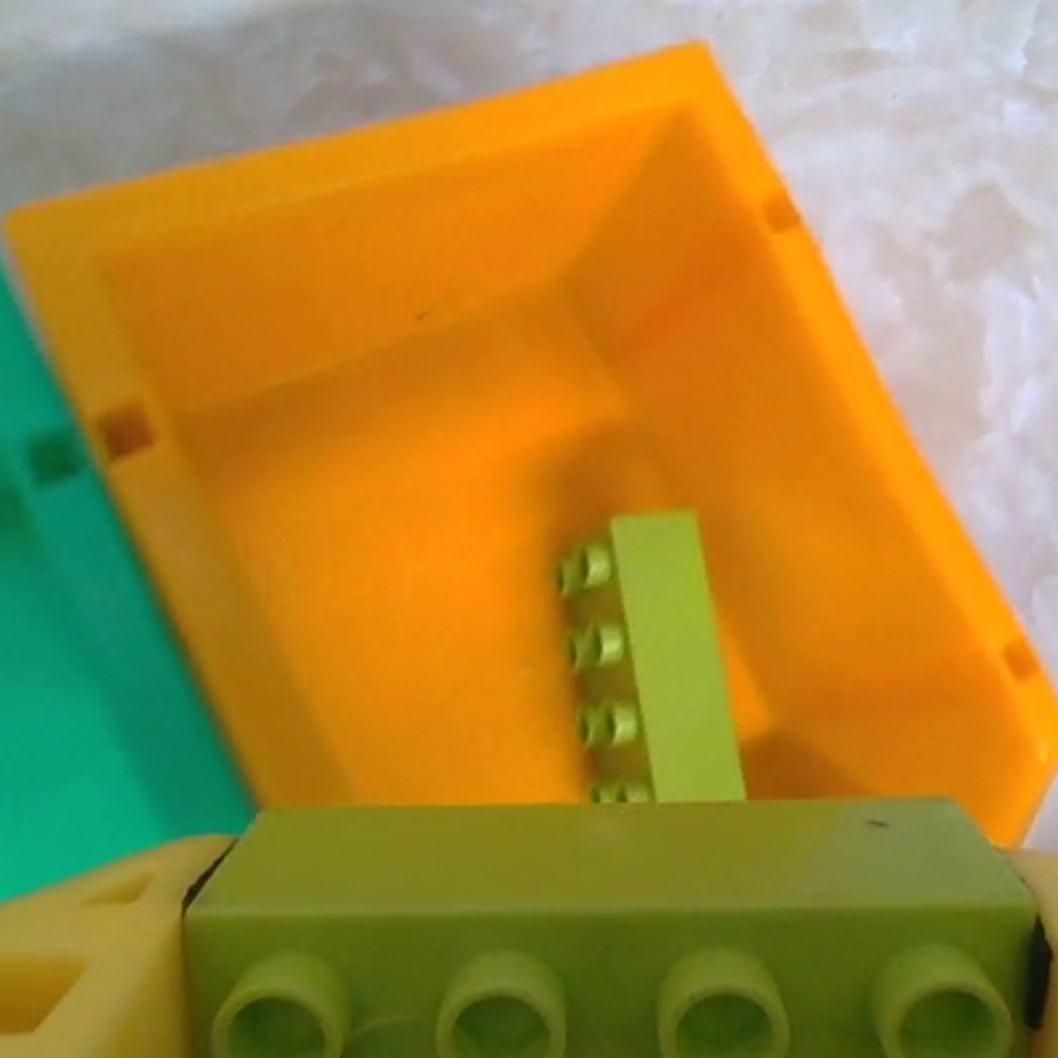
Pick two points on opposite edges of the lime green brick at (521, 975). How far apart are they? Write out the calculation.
Physical size ≈ 6.1 cm
Edges: (188, 975), (1030, 975)
Apparent size = 1030 − 188 = 842 px
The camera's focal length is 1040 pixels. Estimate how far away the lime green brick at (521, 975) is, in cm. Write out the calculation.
Depth = focal length × physical size / apparent size = 1040 × 6.1 / 842 = 7.5 cm
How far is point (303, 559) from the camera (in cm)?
21.7
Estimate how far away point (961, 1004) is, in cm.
7.5
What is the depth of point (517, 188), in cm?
18.7
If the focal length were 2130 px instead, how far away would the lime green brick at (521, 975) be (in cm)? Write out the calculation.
Depth = focal length × physical size / apparent size = 2130 × 6.1 / 842 = 15.4 cm
